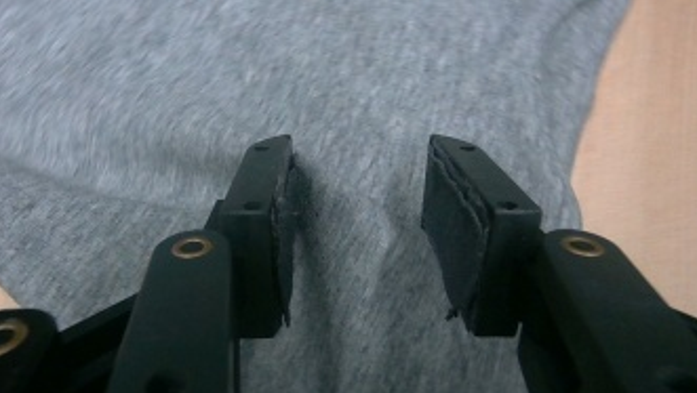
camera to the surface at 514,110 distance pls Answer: 12 cm
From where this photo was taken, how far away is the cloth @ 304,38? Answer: 12 cm
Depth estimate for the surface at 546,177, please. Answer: 11 cm
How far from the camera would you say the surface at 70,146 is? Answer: 10 cm
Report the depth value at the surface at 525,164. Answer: 11 cm
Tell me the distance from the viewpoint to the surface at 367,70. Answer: 12 cm
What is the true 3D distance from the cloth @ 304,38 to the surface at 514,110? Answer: 6 cm
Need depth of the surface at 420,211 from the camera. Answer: 11 cm
